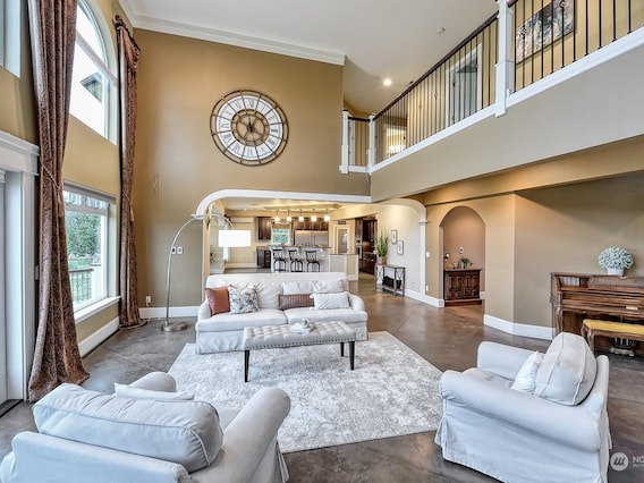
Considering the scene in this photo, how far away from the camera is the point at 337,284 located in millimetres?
5220

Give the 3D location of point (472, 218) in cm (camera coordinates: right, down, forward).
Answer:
(375, -58, 771)

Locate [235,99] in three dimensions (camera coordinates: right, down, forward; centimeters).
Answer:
(-167, -276, 624)

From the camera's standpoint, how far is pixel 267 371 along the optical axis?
12.2 ft

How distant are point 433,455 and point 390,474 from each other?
15.4 inches

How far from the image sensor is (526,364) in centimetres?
212

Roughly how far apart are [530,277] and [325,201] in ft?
13.1

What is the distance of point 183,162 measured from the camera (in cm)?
610

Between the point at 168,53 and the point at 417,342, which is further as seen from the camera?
the point at 168,53

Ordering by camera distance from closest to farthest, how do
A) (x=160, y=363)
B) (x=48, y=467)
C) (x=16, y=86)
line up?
(x=48, y=467)
(x=16, y=86)
(x=160, y=363)

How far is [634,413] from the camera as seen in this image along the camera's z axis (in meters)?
2.72

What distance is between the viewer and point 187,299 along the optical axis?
20.2ft

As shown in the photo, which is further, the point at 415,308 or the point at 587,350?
the point at 415,308

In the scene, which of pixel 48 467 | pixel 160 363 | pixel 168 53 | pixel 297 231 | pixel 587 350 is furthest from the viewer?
pixel 297 231

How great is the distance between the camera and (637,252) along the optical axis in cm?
422

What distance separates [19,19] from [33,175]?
1.37 m

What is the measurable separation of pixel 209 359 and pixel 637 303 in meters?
5.47

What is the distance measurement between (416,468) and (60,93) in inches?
184

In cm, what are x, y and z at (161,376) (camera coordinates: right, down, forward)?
(-102, 86, 207)

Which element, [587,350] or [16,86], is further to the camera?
[16,86]

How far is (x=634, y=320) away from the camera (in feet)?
13.6

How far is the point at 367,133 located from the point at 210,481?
7488 mm

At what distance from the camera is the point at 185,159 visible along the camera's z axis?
611 centimetres
